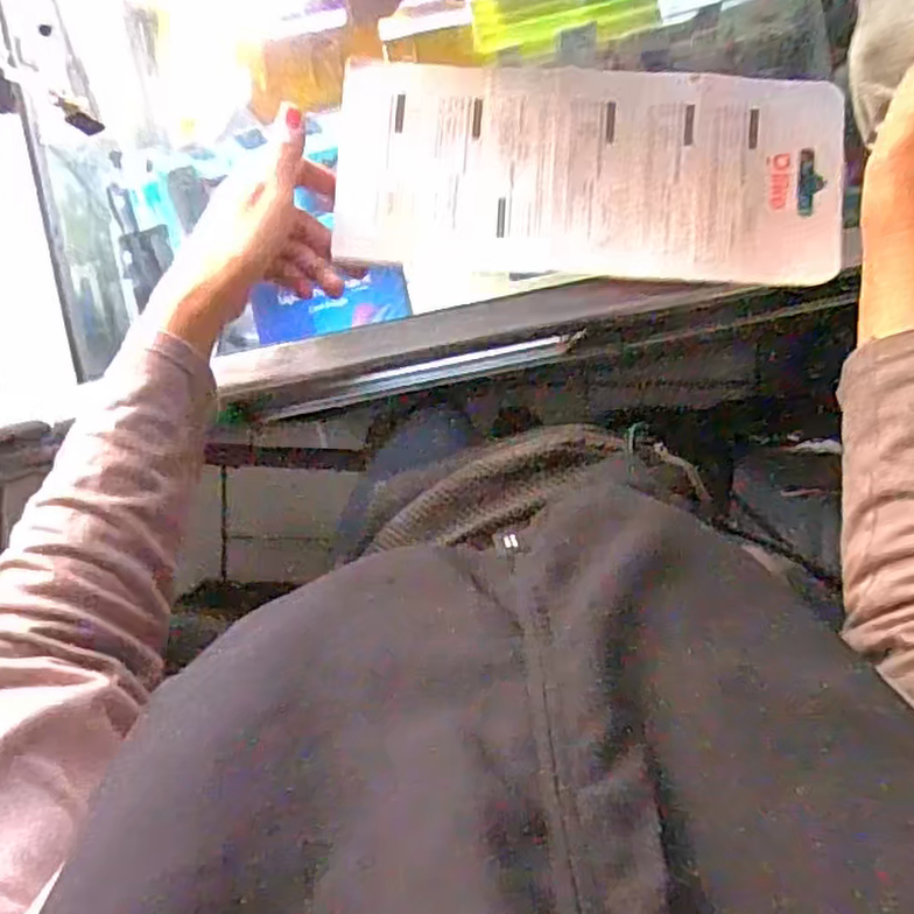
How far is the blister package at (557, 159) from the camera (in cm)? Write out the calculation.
Edges: (336, 159), (844, 184)
True span ≈ 31.8 cm
Span in the image = √((844 - 336)² + (184 - 159)²) = 509 px
Focal length ≈ 770 px
Distance = focal length · true span / span in the image = 770 · 31.8 / 509 = 48.1 cm
